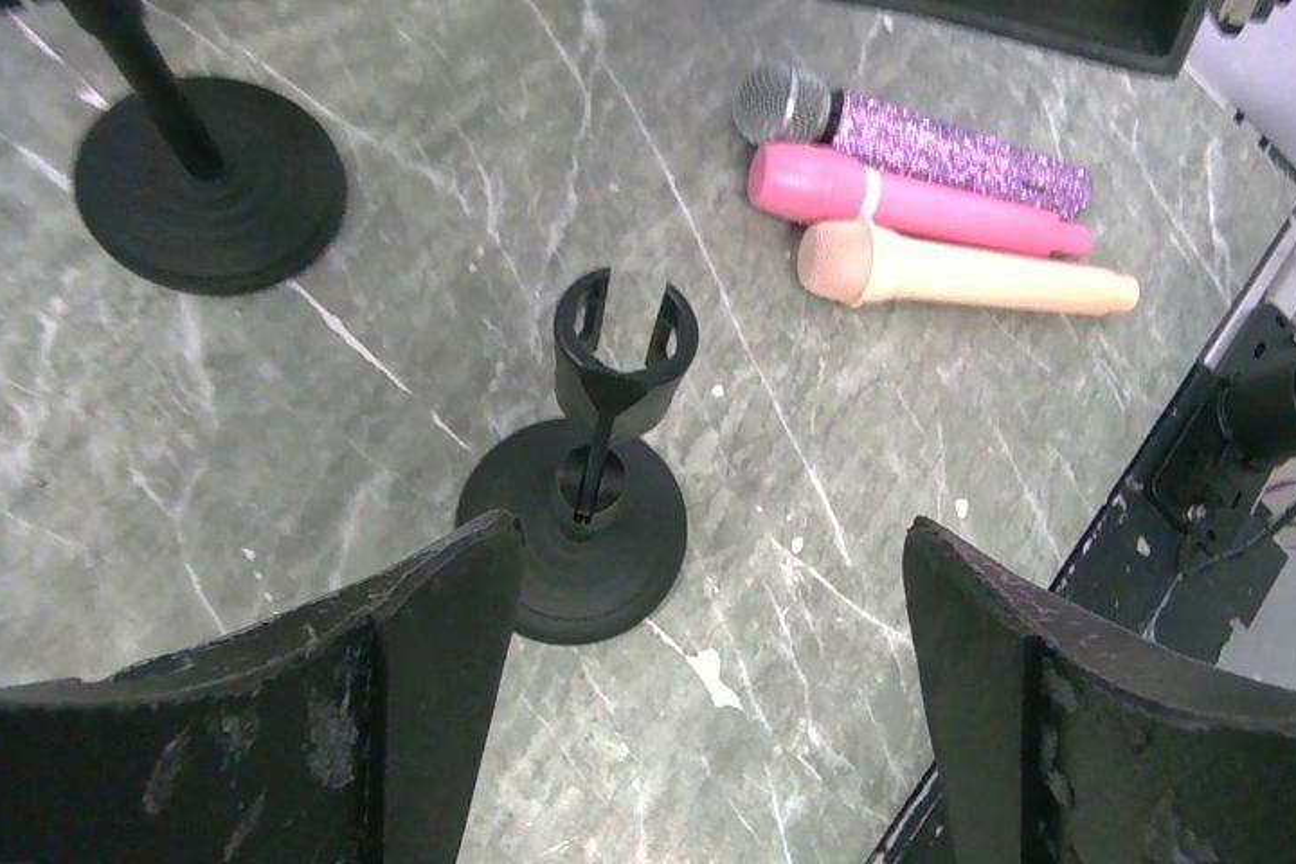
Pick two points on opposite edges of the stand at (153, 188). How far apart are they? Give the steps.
Actual span ≈ 10.2 cm
Opposite edges: (110, 254), (225, 80)
Span in the image = √((225 − 110)² + (254 − 80)²) = 209 px
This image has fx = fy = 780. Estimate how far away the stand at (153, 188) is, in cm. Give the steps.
Distance = focal length × actual span / span in the image = 780 × 10.2 / 209 = 38.1 cm
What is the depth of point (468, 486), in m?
0.373
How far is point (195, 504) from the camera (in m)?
0.346
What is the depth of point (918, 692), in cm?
42.6
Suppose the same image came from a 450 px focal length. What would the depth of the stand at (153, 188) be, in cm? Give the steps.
Distance = focal length × actual span / span in the image = 450 × 10.2 / 209 = 22.0 cm
